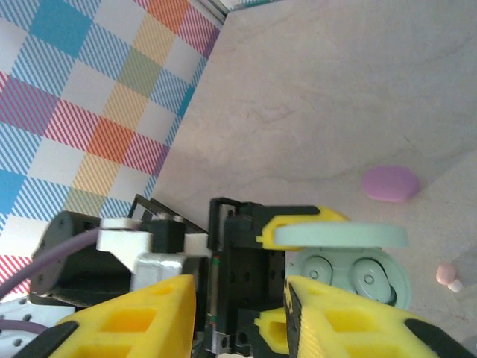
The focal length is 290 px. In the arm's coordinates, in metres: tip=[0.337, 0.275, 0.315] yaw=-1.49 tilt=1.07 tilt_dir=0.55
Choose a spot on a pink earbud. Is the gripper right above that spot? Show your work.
Pink earbud: pixel (446, 276)
Where the gripper would land: (422, 307)
Gap right in the image: about 0.028 m
Gap up in the image: about 0.028 m
Image right, in the arm's axes = (cos(yaw), sin(yaw)) = (cos(-1.49), sin(-1.49)) = (0.081, -0.997)
Image up, in the arm's axes = (-sin(yaw), cos(yaw)) = (0.997, 0.081)
Move = gap right * image right + gap up * image up = 0.028 * (0.081, -0.997) + 0.028 * (0.997, 0.081) = (0.030, -0.026) m
New position = tip + move = (0.337, 0.275) + (0.030, -0.026) = (0.367, 0.249) m
Length of the move = sqrt(0.030^2 + (-0.026)^2) = 0.040 m
Lined up (within 0.02 m)? 0.040 >= 0.02, so no
